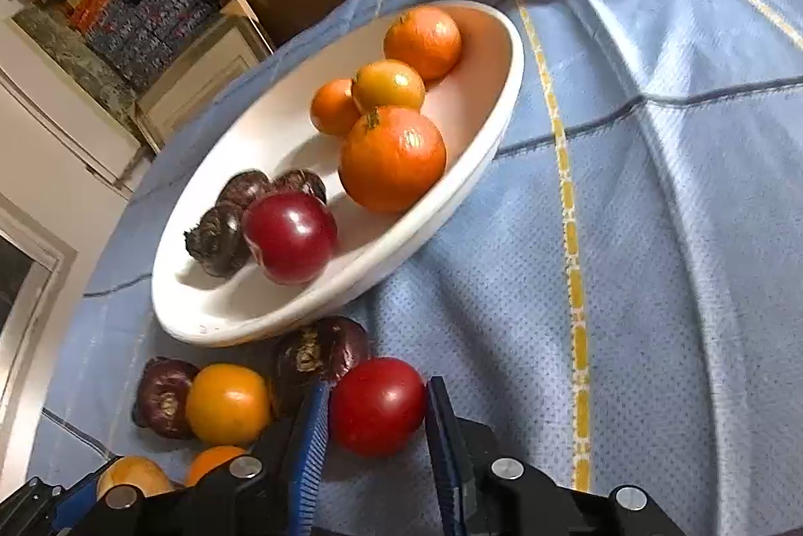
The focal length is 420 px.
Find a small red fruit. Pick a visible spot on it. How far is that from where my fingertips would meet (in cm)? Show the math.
Where the fingertips would meet: at (381, 399), depth ≈ 12.9 cm
Small red fruit: at (378, 410), depth ≈ 11.6 cm
Forward = object depth - fingertip depth = 11.6 - 12.9 = -1.3 cm
Right of the fingertips ≈ -0.1 cm
Down from the fingertips ≈ 0.0 cm
Distance = sqrt(forward^2 + right^2 + down^2) = sqrt((-1.3)^2 + (-0.1)^2 + 0.0^2) = 1.3 cm
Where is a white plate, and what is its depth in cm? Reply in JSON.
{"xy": [267, 141], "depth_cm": 30.8}
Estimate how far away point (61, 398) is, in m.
0.37
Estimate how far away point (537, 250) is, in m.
0.14
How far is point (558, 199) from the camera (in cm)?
14.6
